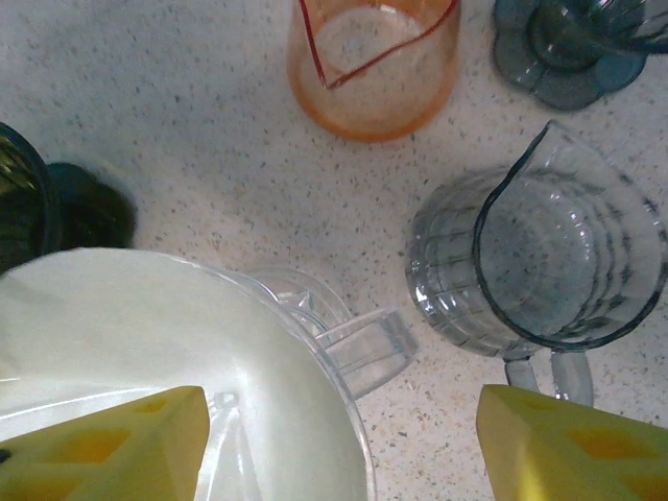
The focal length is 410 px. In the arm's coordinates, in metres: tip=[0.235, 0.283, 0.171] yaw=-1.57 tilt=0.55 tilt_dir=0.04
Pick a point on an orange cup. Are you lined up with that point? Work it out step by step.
Orange cup: at (371, 73)
Where the gripper would land: (347, 334)
Offset right in the image ≈ 0.017 m
Offset up in the image ≈ 0.166 m
Image right, in the arm's axes = (cos(yaw), sin(yaw)) = (cos(-1.57), sin(-1.57)) = (0.001, -1.000)
Image up, in the arm's axes = (-sin(yaw), cos(yaw)) = (1.000, 0.001)
Move = offset right × image right + offset up × image up = 0.017 × (0.001, -1.000) + 0.166 × (1.000, 0.001) = (0.166, -0.017) m
Goal = tip + move = (0.235, 0.283) + (0.166, -0.017) = (0.401, 0.266) m
Length of the move = √(0.166² + (-0.017)²) = 0.167 m
Lined up (within 0.02 m)? 0.167 ≥ 0.02, so no
